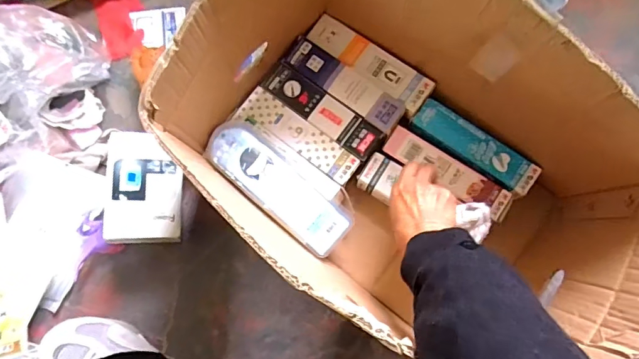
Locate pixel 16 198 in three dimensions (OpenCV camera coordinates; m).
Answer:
(-0.434, 0.027, 0.636)

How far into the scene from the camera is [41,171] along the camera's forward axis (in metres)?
0.639

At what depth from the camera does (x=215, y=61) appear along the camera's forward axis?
50.1cm

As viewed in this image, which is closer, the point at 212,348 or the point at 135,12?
the point at 212,348

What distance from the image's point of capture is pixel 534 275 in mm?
634

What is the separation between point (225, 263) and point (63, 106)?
35.1cm

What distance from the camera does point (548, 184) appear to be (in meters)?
0.616

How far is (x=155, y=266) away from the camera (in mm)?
647

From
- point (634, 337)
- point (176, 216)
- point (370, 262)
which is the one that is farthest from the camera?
point (370, 262)

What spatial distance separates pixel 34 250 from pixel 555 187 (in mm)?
730

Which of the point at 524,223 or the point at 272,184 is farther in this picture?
the point at 524,223

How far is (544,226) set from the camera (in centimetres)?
64.1

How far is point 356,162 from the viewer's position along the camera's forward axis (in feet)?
2.006

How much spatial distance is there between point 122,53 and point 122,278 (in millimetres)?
343

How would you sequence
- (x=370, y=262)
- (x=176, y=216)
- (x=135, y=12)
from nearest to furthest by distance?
(x=176, y=216), (x=370, y=262), (x=135, y=12)

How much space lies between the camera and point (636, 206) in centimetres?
46.3

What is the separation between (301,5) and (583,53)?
344mm

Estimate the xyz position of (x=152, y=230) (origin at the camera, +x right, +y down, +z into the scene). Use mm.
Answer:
(-213, 65, 566)

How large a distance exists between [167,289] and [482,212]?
0.444 m

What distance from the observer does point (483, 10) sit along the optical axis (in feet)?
1.505

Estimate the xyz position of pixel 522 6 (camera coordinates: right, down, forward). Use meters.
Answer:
(0.189, -0.161, 0.415)

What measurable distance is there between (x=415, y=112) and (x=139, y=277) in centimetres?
46.1

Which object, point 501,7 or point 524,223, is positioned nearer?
point 501,7
